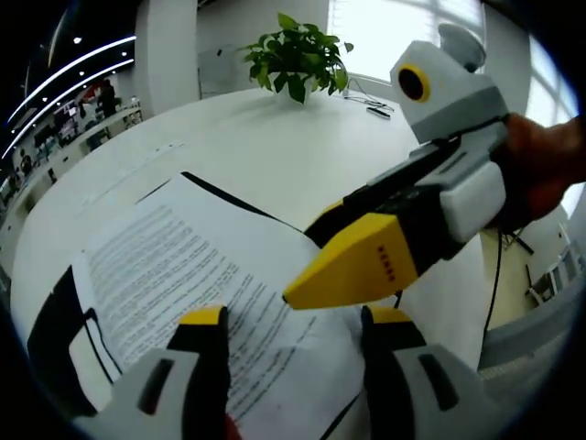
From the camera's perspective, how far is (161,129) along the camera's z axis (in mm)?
454

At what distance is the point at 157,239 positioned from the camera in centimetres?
15.7

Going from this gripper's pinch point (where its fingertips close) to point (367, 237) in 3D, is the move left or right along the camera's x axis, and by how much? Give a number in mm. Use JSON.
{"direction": "right", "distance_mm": 18}

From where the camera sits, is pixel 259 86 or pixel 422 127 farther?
pixel 259 86

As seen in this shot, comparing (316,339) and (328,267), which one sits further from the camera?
(316,339)

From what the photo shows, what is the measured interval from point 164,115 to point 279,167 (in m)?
0.76

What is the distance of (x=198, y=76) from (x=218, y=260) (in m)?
3.72

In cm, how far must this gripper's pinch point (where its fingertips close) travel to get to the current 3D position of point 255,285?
3.9

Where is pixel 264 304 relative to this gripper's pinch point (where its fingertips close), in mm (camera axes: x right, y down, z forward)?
(-25, 0, 8)

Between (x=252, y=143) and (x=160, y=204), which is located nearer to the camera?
(x=160, y=204)

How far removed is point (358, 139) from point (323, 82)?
0.38 metres

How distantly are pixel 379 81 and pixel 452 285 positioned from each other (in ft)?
7.33

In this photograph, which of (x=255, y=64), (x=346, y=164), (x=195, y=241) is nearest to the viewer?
(x=195, y=241)

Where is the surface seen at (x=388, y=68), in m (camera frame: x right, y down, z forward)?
(1.000, -1.620, 1.403)

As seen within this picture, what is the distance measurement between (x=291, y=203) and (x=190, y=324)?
0.540 ft

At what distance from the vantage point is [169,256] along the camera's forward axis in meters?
0.15

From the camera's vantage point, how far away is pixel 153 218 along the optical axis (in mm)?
177

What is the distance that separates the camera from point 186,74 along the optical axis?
1.76m

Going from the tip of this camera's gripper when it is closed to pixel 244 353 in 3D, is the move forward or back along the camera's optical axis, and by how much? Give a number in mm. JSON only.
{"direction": "back", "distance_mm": 18}

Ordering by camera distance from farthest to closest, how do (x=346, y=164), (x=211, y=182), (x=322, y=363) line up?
(x=346, y=164) > (x=211, y=182) > (x=322, y=363)

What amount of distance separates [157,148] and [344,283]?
47.0 cm

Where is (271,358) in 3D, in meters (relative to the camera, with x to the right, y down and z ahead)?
(-0.015, 0.086, 0.096)

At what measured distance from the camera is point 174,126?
468 millimetres

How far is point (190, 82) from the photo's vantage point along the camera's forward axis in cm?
190.0

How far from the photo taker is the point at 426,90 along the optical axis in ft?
0.25

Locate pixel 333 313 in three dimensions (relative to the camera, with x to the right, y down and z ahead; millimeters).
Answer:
(26, 64, 119)

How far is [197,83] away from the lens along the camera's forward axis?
201.3 centimetres
